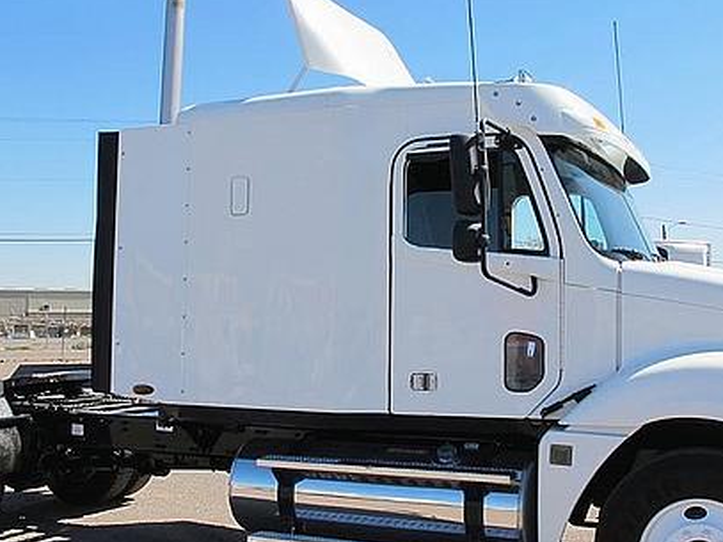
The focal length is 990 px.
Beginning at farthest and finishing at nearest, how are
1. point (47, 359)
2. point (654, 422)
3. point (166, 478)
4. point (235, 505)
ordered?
point (47, 359) > point (166, 478) > point (235, 505) > point (654, 422)

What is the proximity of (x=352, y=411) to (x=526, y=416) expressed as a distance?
3.57 feet

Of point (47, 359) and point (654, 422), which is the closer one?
point (654, 422)

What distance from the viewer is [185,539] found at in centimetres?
787

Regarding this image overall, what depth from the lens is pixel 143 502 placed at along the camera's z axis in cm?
947

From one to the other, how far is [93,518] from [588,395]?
199 inches

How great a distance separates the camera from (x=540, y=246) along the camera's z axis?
223 inches

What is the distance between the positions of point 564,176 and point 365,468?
2095 millimetres

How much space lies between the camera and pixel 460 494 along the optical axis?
554 centimetres

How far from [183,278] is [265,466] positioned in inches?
54.6

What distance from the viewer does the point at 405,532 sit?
5.63 m

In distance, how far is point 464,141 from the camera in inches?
208

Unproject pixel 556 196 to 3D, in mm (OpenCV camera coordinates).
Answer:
(1127, -430, 5669)

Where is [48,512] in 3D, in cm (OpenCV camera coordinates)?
(-280, 217, 889)

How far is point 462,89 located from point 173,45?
2911 mm

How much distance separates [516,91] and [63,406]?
451 centimetres

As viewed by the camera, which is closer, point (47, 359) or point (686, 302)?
point (686, 302)

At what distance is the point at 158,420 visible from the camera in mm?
7100

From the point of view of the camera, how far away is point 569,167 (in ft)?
19.2

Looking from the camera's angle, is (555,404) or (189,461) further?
(189,461)

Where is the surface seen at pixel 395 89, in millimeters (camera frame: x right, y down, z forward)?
(209, -1110, 6089)

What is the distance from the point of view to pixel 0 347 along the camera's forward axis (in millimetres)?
49594

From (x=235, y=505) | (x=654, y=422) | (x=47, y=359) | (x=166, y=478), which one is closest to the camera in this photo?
(x=654, y=422)
